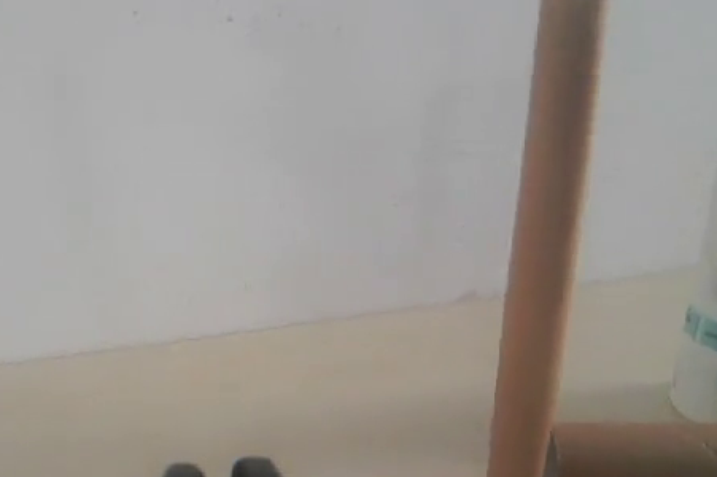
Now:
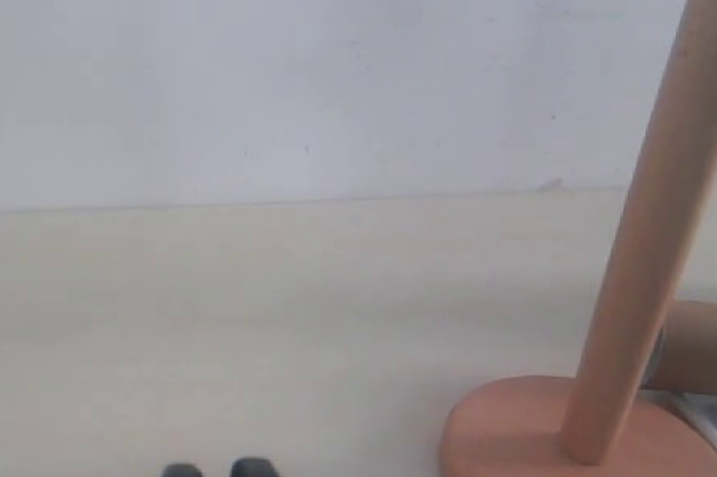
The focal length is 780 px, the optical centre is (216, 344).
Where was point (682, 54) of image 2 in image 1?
[513, 270]
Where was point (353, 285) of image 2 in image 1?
[295, 419]
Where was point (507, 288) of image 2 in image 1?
[431, 407]
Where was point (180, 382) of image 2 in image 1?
out of view
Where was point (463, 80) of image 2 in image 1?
[371, 219]
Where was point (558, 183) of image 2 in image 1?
[469, 295]
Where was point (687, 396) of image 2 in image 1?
out of view
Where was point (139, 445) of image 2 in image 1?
out of view
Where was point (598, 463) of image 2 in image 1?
out of view
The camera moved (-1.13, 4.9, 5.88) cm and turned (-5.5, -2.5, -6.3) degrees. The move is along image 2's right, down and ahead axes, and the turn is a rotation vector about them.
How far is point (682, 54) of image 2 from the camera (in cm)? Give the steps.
Match in image 1: (513, 270)
Lens distortion: small
Corrected for the turn = (513, 270) rotated by (5.5, 2.5, 6.3) degrees = (567, 228)
Shift in y = 228 − 54 = 174 px
Pixels from centre = 228 − 344 = -116 px
Depth = (focal length × move down − pixels from centre × move ahead) / shift = (780 × 4.9 − (-116) × 5.88) / 174 = (3822 − (-682.08)) / 174 = 4504.08 / 174 = 25.9 cm
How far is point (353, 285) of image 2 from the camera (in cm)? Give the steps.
Match in image 1: (295, 419)
Lens distortion: small
Corrected for the turn = (295, 419) rotated by (5.5, 2.5, 6.3) degrees = (324, 354)
Shift in y = 354 − 285 = 69 px
Pixels from centre = 354 − 344 = 10 px
Depth = (focal length × move down − pixels from centre × move ahead) / shift = (780 × 4.9 − 10 × 5.88) / 69 = (3822 − 58.8) / 69 = 3763.2 / 69 = 54.5 cm
